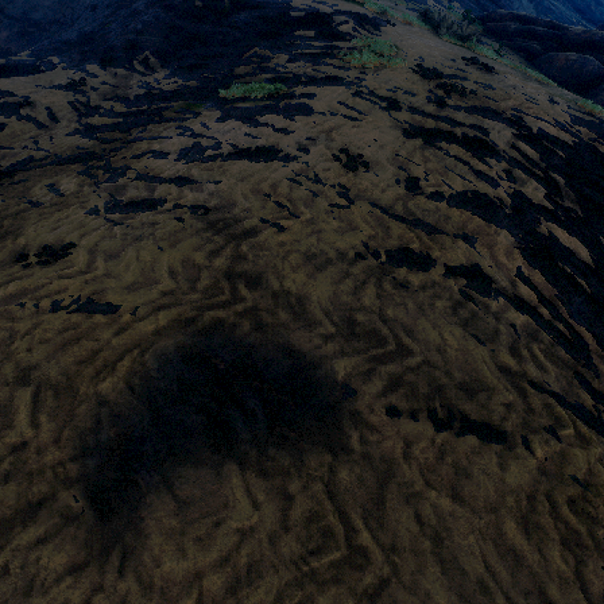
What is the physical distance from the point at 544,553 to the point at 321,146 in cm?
507

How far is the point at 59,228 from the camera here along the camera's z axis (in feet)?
15.3

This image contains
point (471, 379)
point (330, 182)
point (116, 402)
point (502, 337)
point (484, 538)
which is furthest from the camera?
point (330, 182)

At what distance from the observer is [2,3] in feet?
54.0

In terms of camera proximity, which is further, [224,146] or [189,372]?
[224,146]

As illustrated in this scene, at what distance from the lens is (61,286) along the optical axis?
3773 millimetres

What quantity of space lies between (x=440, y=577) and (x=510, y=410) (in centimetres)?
131

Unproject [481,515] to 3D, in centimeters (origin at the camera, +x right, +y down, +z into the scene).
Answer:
(103, 120, 250)

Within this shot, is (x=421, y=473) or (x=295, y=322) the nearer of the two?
(x=421, y=473)

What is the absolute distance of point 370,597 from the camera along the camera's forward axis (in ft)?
7.12

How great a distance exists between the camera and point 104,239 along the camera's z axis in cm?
440

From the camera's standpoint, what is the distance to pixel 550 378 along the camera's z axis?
353cm

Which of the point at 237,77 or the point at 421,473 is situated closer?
the point at 421,473

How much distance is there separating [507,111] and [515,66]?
16.1 ft

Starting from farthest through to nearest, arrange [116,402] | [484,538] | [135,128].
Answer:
[135,128] > [116,402] > [484,538]

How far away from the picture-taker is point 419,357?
3.27 m

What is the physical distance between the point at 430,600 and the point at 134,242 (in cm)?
372

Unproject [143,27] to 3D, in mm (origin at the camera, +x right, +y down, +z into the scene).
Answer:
(-4398, -7688, 11727)

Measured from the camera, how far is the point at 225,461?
2591 millimetres

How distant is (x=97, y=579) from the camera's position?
7.06ft

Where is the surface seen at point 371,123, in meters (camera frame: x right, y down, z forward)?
(1.10, -2.82, 6.49)

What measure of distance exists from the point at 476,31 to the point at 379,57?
629 centimetres

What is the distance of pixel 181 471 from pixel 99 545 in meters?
0.47
